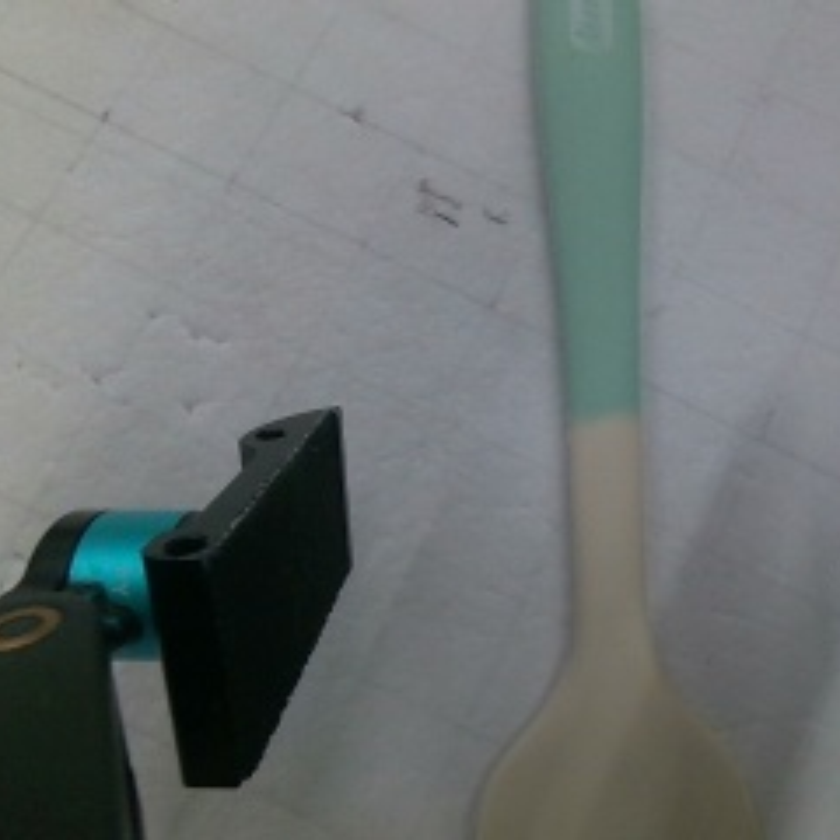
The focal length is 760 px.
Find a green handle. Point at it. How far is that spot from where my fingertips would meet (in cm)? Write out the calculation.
Where the fingertips would meet: pixel (593, 470), depth ~ 11.4 cm
Green handle: pixel (575, 187), depth ~ 12.5 cm
Forward = object depth - fingertip depth = 12.5 - 11.4 = 1.1 cm
Right of the fingertips ~ -0.2 cm
Down from the fingertips ~ -4.6 cm
Distance = sqrt(forward**2 + right**2 + down**2) = sqrt(1.1**2 + (-0.2)**2 + (-4.6)**2) = 4.7 cm
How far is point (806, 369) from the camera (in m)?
0.124
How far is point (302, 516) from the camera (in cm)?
7.9
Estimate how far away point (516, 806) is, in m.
0.109
